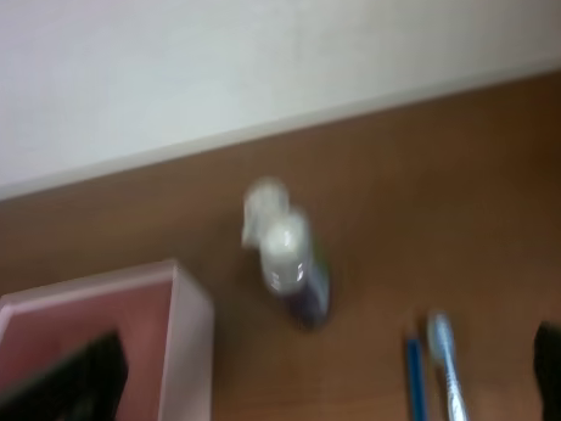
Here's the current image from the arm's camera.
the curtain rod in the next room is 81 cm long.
Query: Depth of the spot at <446, 366> from the viewer? (Unit: metres)
Result: 0.333 m
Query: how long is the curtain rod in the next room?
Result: it's 81 cm long.
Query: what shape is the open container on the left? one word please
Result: rectangular
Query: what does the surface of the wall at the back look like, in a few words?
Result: plain and pale, no pattern
Query: Judging by depth only, is the point at <261, 303> nearer to the viewer than the point at <430, 404>?
Result: no
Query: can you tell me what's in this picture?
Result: a blurry view of a brown surface by a pale wall, with a small bottle-like object with a whitish top, a pale-sided box with a reddish inside, and two thin stick-like items, one blue and one light.
Query: What's the camera's distance to the point at <331, 388>? (Unit: metres)
Result: 0.365 m
